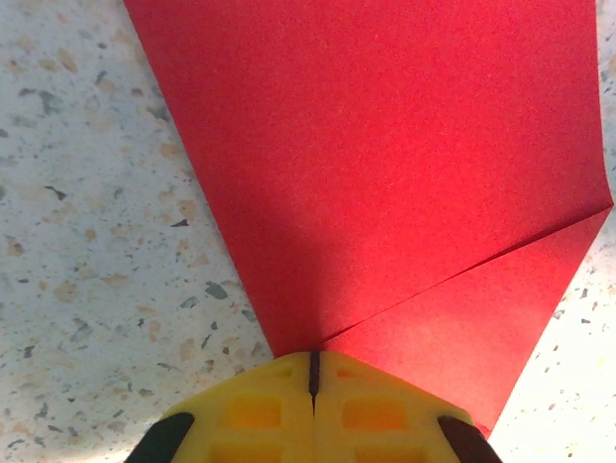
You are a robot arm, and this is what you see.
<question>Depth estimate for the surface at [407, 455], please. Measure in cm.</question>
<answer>5.7 centimeters.</answer>
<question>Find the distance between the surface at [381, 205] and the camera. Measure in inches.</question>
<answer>3.3 inches.</answer>
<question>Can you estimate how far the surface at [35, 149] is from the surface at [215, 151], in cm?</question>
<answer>3.0 centimeters.</answer>
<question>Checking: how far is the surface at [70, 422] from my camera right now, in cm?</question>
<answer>8.1 centimeters.</answer>
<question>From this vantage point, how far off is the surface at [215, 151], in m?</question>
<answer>0.072 meters.</answer>
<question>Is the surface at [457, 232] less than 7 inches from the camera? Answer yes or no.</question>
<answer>Yes.</answer>
